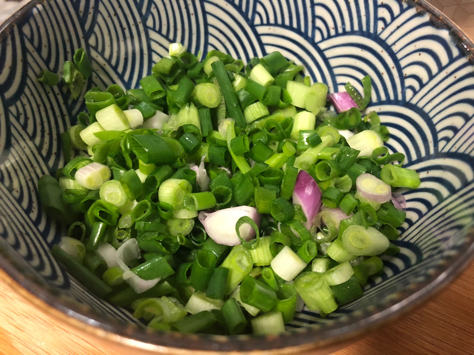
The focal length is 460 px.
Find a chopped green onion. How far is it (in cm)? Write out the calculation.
Pixel: (228, 93)
Endpoints: (216, 62), (242, 127)
Size in pixels = √((242 - 216)² + (127 - 62)²) = 70 px
Physical size ≈ 2.6 cm
Depth = focal length · physical size / size in pixels = 460 · 2.6 / 70 = 17.1 cm
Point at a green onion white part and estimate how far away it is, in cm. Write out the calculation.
Pixel: (202, 303)
Endpoints: (186, 304), (223, 303)
Size in pixels = √((223 - 186)² + (304 - 303)²) = 37 px
Physical size ≈ 1.1 cm
Depth = focal length · physical size / size in pixels = 460 · 1.1 / 37 = 13.7 cm
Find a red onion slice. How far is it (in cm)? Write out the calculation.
Pixel: (227, 224)
Endpoints: (204, 226), (260, 221)
Size in pixels = √((260 - 204)² + (226 - 221)²) = 56 px
Physical size ≈ 1.8 cm
Depth = focal length · physical size / size in pixels = 460 · 1.8 / 56 = 14.8 cm
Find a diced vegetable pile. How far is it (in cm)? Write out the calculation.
Pixel: (223, 194)
Endpoints: (38, 182), (402, 205)
Size in pixels = √((402 - 38)² + (205 - 182)²) = 365 px
Physical size ≈ 11.9 cm
Depth = focal length · physical size / size in pixels = 460 · 11.9 / 365 = 15.0 cm
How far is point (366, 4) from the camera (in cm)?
16.8
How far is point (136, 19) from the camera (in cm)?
17.7
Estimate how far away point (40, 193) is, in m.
0.143
